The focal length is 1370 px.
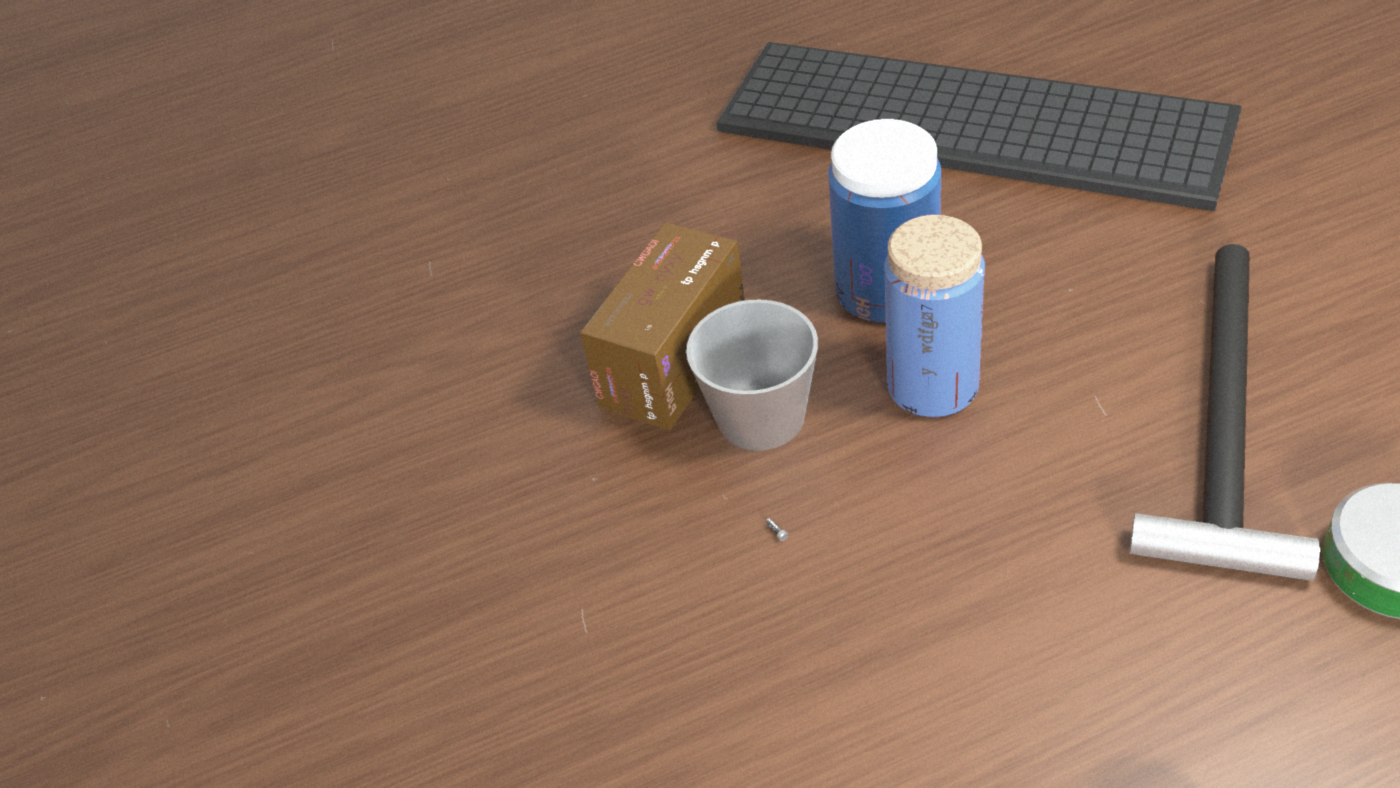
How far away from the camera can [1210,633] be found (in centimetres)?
84.9

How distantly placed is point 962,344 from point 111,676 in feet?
2.024

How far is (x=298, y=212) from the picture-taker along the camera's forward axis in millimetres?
1244

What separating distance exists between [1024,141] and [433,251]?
1.685 ft

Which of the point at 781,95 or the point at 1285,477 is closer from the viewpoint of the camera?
the point at 1285,477

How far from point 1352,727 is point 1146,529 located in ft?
0.534

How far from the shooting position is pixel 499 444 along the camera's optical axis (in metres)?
1.024

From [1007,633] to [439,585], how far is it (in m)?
0.381

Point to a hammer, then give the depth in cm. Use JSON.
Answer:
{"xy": [1226, 456], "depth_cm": 90.7}

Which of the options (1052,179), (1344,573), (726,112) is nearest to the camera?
(1344,573)

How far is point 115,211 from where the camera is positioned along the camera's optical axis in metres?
1.277

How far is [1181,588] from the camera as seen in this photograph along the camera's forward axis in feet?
2.865

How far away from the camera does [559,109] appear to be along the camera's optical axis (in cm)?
130.5

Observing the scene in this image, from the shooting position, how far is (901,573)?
905mm

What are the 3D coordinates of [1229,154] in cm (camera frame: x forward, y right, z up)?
(113.7, 43.8, 19.8)

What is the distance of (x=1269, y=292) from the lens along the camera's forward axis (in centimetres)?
103.8

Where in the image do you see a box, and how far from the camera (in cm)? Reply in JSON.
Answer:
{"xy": [659, 323], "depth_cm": 97.4}

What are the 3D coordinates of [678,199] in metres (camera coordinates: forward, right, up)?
(1.194, -0.019, 0.169)

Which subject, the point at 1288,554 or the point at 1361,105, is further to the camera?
the point at 1361,105
